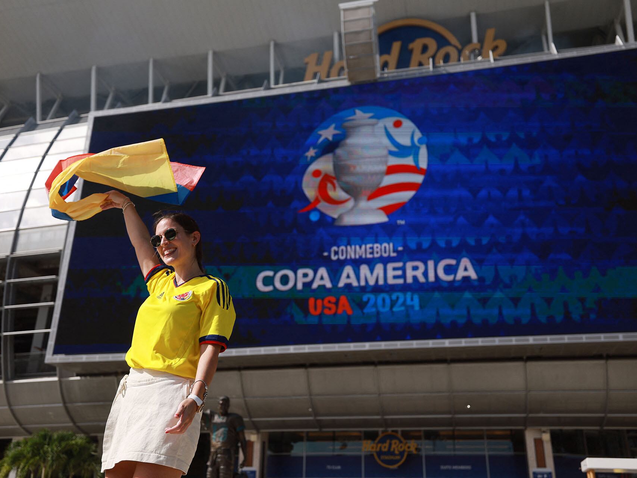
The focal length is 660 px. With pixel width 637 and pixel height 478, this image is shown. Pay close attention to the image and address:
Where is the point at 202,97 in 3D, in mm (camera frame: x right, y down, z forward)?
(-3330, -4076, 19041)

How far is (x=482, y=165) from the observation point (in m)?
14.9

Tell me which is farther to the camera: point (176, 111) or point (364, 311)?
point (176, 111)

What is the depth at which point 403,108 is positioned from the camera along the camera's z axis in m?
15.8

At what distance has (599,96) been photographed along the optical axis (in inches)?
595

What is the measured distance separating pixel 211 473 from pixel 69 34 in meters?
16.1

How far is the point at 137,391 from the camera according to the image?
2868mm

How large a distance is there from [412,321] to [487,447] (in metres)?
4.70

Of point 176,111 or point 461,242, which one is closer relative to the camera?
point 461,242

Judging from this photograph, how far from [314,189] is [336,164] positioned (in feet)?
2.64

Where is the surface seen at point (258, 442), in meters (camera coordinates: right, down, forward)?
(-1.53, 5.18, 16.85)

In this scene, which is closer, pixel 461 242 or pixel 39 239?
pixel 461 242

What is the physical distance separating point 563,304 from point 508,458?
4824 mm

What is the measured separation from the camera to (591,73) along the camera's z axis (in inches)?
606

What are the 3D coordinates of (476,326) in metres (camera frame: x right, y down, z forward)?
(3.21, 1.77, 13.56)

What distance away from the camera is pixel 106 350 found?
1472cm

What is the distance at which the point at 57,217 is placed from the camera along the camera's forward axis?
391cm

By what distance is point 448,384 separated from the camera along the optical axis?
600 inches

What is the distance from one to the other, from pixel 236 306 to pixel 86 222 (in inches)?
182

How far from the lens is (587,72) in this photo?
15.4 meters

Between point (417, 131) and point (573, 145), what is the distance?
11.3 ft
